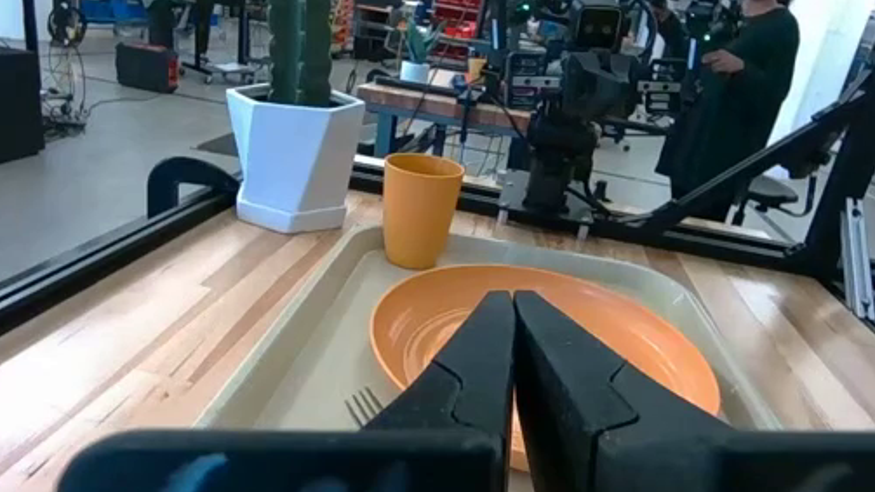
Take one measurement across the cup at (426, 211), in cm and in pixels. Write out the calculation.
Real size ≈ 6.7 cm
Endpoints: (385, 209), (453, 213)
Apparent size = √((453 - 385)² + (213 - 209)²) = 68 px
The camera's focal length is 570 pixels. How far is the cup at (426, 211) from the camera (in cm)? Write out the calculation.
Distance from the camera = focal length · real size / apparent size = 570 · 6.7 / 68 = 56.2 cm
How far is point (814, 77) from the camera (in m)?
4.142
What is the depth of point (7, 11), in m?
3.318
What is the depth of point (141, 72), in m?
4.269
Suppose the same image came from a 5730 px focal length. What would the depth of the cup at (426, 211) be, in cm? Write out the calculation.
Distance from the camera = focal length · real size / apparent size = 5730 · 6.7 / 68 = 564.6 cm
